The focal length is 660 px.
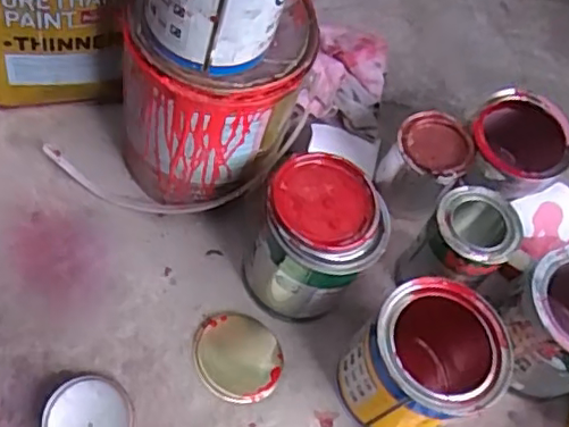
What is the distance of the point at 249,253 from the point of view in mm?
659

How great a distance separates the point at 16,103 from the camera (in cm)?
64.6

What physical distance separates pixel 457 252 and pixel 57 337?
1.171ft

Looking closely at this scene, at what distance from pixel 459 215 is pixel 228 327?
247mm

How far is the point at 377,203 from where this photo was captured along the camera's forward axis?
0.565m

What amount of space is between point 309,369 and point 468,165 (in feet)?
0.811

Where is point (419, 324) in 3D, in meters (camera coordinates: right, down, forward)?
(0.118, 0.097, 0.605)

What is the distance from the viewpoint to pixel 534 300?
566 mm

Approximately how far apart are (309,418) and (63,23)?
0.415 metres

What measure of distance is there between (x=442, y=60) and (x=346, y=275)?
0.376m

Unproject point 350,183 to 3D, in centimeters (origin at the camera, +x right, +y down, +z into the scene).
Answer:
(5.6, -2.6, 58.0)

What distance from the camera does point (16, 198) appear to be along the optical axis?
2.035 feet

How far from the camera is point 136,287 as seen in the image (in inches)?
23.97

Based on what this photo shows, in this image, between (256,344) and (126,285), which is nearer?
(126,285)

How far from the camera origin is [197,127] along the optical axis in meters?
0.531

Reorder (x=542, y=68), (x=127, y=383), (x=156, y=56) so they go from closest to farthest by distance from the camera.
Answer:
(x=156, y=56), (x=127, y=383), (x=542, y=68)

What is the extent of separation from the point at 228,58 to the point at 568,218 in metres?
0.392

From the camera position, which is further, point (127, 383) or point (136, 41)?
point (127, 383)

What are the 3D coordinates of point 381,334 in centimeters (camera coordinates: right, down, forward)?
(7.4, 9.3, 52.9)

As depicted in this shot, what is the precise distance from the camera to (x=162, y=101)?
1.685 ft

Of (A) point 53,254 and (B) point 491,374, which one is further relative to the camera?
(A) point 53,254

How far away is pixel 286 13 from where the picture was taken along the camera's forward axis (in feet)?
1.787

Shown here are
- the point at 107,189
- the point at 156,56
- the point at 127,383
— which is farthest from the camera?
the point at 107,189
